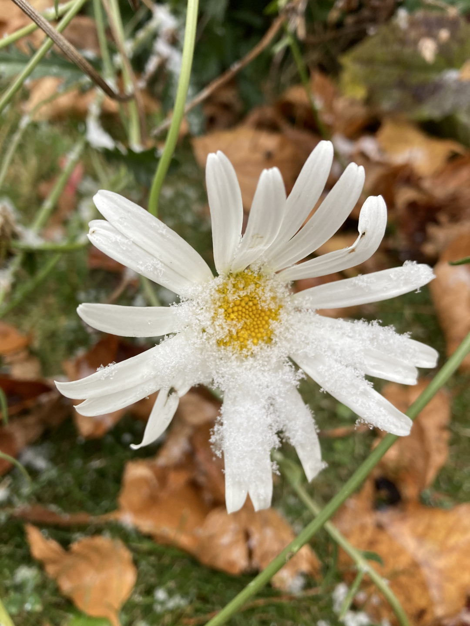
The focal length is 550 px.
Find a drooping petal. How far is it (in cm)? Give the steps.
Position in the image: (365, 288)
Edge pixels: (294, 301), (433, 274)
Size in the image = sqrt((433 - 294)**2 + (301 - 274)**2) = 142 px
True size ~ 3.0 cm
Depth = focal length * true size / size in the image = 550 * 3.0 / 142 = 11.6 cm
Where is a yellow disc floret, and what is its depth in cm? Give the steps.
Position in the image: (246, 310)
Edge pixels: (246, 270), (249, 351)
Size in the image = sqrt((249 - 246)**2 + (351 - 270)**2) = 81 px
True size ~ 1.8 cm
Depth = focal length * true size / size in the image = 550 * 1.8 / 81 = 12.2 cm
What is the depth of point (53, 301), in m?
0.192
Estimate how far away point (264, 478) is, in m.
0.122
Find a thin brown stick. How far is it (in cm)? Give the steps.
Position in the image: (227, 74)
Edge pixels: (153, 136), (284, 18)
Size in the image = sqrt((284 - 153)**2 + (136 - 18)**2) = 176 px
True size ~ 5.1 cm
Depth = focal length * true size / size in the image = 550 * 5.1 / 176 = 15.9 cm
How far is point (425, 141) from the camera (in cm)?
21.0
